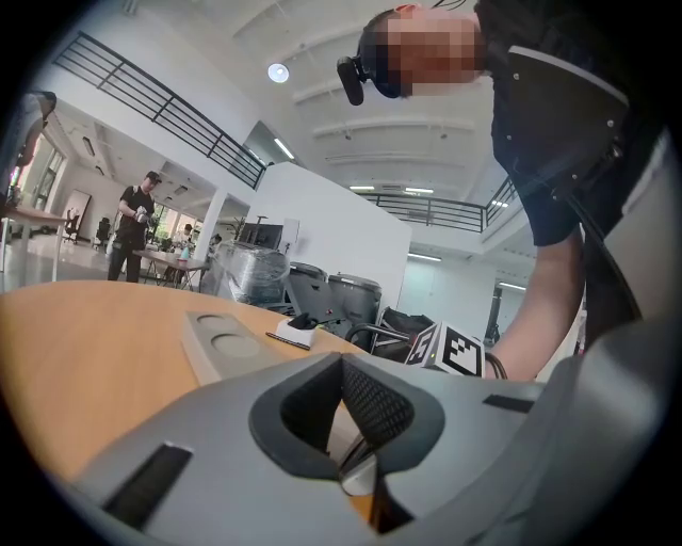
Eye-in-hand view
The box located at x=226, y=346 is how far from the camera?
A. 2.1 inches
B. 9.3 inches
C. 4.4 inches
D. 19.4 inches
B
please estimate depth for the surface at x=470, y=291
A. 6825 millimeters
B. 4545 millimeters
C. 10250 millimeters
B
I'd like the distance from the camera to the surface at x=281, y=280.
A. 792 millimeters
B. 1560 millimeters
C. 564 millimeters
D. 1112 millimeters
B
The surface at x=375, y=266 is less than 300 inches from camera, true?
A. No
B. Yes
B
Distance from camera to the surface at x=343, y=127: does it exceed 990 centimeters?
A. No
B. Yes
A
